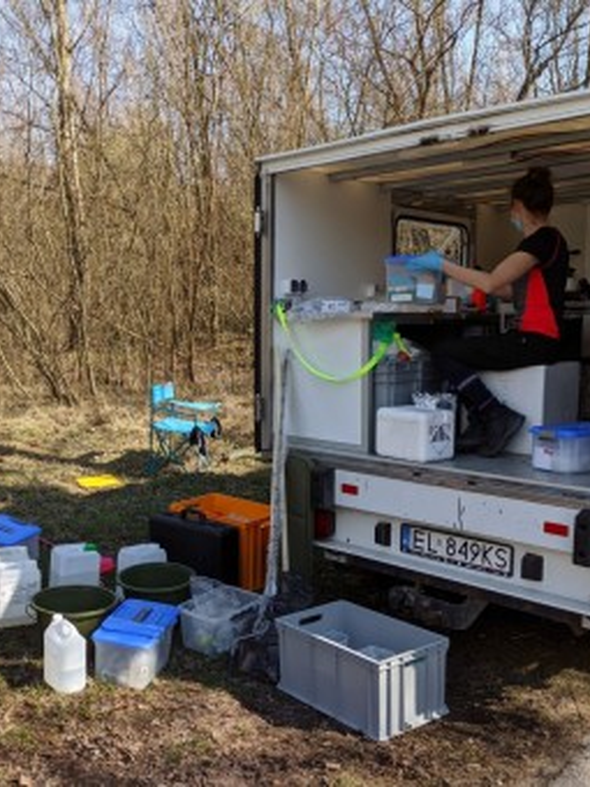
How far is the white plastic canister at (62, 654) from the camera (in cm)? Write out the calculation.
Endpoints: (61, 614), (61, 694)
Real span ≈ 33.5 cm
Span in the image = 694 - 614 = 80 px
Focal length ≈ 830 px
Distance = focal length · real span / span in the image = 830 · 33.5 / 80 = 347.6 cm
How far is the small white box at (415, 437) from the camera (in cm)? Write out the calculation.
Endpoints: (375, 434), (455, 434)
Real span ≈ 37.8 cm
Span in the image = 455 - 375 = 80 px
Distance = focal length · real span / span in the image = 830 · 37.8 / 80 = 392.2 cm
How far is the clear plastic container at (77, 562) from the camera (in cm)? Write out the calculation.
Endpoints: (49, 565), (99, 564)
Real span ≈ 27.3 cm
Span in the image = √((99 - 49)² + (565 - 564)²) = 50 px
Distance = focal length · real span / span in the image = 830 · 27.3 / 50 = 453.2 cm
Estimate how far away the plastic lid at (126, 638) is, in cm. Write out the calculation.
Endpoints: (93, 634), (160, 641)
Real span ≈ 28.8 cm
Span in the image = √((160 - 93)² + (641 - 634)²) = 67 px
Distance = focal length · real span / span in the image = 830 · 28.8 / 67 = 356.8 cm
